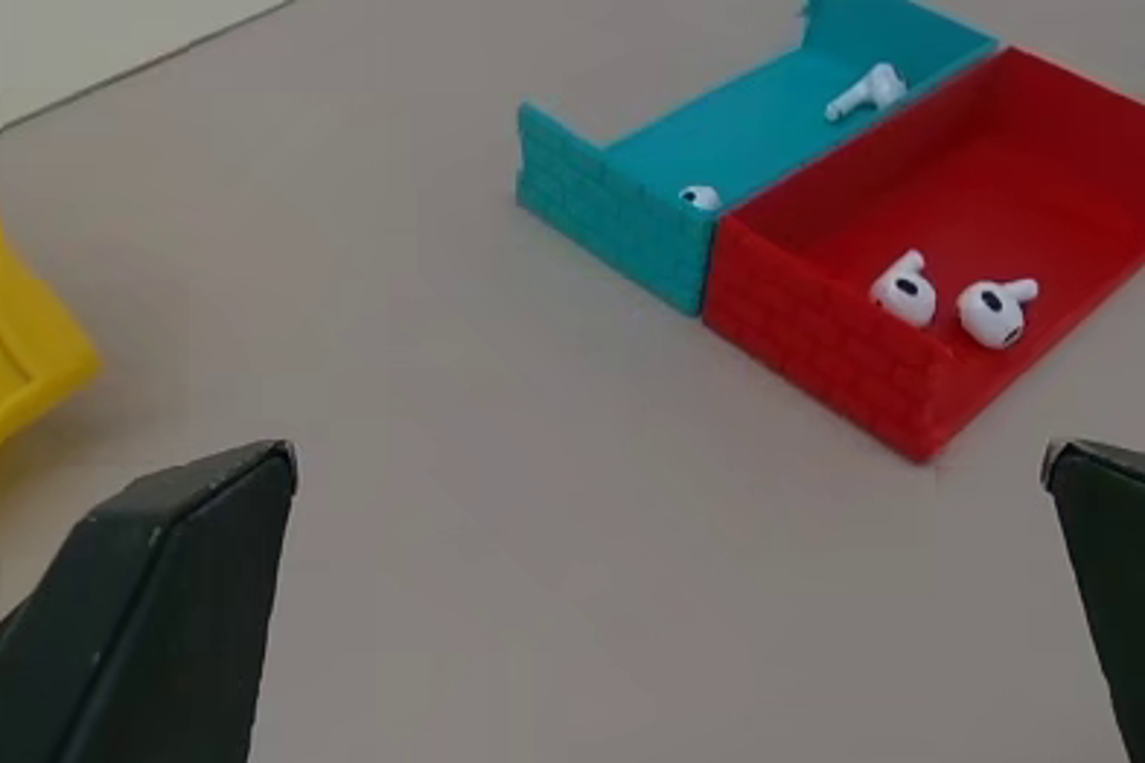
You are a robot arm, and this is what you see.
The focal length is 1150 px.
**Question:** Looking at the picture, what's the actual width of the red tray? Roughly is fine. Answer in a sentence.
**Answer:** That'd be about 0.08 m.

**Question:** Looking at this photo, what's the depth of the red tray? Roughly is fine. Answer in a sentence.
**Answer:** The depth is 0.36 m.

